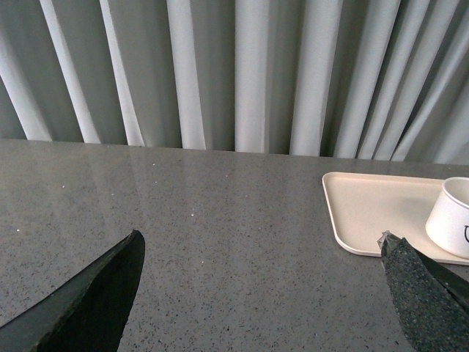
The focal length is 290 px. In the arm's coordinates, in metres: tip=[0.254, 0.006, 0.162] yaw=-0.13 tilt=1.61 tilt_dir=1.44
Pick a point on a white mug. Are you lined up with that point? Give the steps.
White mug: at (447, 226)
Where the gripper would land if lowered vertically: below the image
Offset right in the image ≈ 0.286 m
Offset up in the image ≈ 0.240 m
Image right, in the arm's axes = (cos(yaw), sin(yaw)) = (cos(-0.13), sin(-0.13)) = (0.992, -0.130)
Image up, in the arm's axes = (-sin(yaw), cos(yaw)) = (0.130, 0.992)
Move = offset right · image right + offset up · image up = 0.286 · (0.992, -0.130) + 0.240 · (0.130, 0.992) = (0.315, 0.201) m
New position = tip + move = (0.254, 0.006) + (0.315, 0.201) = (0.569, 0.207) m
Distance to move = √(0.315² + 0.201²) = 0.374 m
Lined up (within 0.02 m)? 0.374 ≥ 0.02, so no
